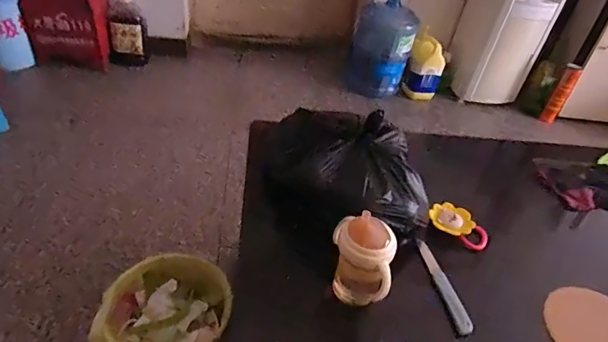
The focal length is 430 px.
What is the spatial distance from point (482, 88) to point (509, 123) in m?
0.23

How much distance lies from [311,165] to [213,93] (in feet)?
4.26

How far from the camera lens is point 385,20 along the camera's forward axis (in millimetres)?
1967

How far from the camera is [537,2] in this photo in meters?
1.89

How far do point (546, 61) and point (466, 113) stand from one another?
19.40 inches

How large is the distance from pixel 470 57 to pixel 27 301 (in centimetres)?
200.2

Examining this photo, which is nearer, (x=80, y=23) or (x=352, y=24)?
(x=80, y=23)

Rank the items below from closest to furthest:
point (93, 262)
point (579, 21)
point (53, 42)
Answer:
point (93, 262) → point (53, 42) → point (579, 21)

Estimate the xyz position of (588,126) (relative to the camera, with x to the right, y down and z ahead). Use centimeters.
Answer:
(143.2, -22.3, 217.7)

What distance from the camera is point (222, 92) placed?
6.531 feet

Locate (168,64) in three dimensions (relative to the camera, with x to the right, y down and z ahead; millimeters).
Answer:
(-636, -499, 2027)

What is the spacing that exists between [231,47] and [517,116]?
148.7 centimetres

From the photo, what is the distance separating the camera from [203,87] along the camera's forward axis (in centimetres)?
198.1

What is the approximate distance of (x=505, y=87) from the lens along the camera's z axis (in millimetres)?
2127

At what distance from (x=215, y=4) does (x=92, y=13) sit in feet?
1.77

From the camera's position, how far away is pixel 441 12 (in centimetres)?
199.5

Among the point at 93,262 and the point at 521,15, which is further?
the point at 521,15

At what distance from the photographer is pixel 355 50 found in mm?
2055

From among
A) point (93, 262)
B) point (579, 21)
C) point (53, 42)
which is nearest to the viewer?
point (93, 262)

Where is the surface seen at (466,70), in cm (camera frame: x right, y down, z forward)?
(79.3, -49.1, 210.3)

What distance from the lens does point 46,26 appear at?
1.79 m

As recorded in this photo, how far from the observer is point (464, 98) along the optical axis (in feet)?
7.04

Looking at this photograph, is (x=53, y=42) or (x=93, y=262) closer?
(x=93, y=262)
